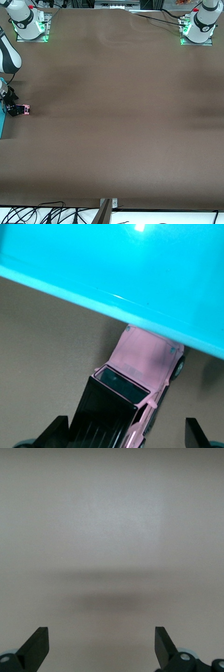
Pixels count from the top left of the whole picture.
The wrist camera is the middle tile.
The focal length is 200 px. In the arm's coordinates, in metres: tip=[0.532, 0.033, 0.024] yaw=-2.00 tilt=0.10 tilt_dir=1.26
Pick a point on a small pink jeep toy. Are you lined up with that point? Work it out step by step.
Small pink jeep toy: at (141, 379)
Where the gripper would land: (128, 421)
Offset right in the image ≈ 0.012 m
Offset up in the image ≈ 0.041 m
Image right, in the arm's axes = (cos(yaw), sin(yaw)) = (cos(-2.00), sin(-2.00)) = (-0.416, -0.909)
Image up, in the arm's axes = (-sin(yaw), cos(yaw)) = (0.909, -0.416)
Move = offset right × image right + offset up × image up = 0.012 × (-0.416, -0.909) + 0.041 × (0.909, -0.416) = (0.032, -0.028) m
New position = tip + move = (0.532, 0.033) + (0.032, -0.028) = (0.564, 0.005) m
Distance to move = √(0.032² + (-0.028)²) = 0.043 m
Lined up (within 0.02 m)? 0.043 ≥ 0.02, so no
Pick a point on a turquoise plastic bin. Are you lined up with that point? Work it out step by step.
Turquoise plastic bin: at (192, 280)
Where the gripper would land: (128, 421)
Offset right in the image ≈ 0.054 m
Offset up in the image ≈ 0.116 m
Image right, in the arm's axes = (cos(yaw), sin(yaw)) = (cos(-2.00), sin(-2.00)) = (-0.416, -0.909)
Image up, in the arm's axes = (-sin(yaw), cos(yaw)) = (0.909, -0.416)
Move = offset right × image right + offset up × image up = 0.054 × (-0.416, -0.909) + 0.116 × (0.909, -0.416) = (0.083, -0.097) m
New position = tip + move = (0.532, 0.033) + (0.083, -0.097) = (0.615, -0.064) m
Distance to move = √(0.083² + (-0.097)²) = 0.128 m
Lined up (within 0.02 m)? 0.128 ≥ 0.02, so no
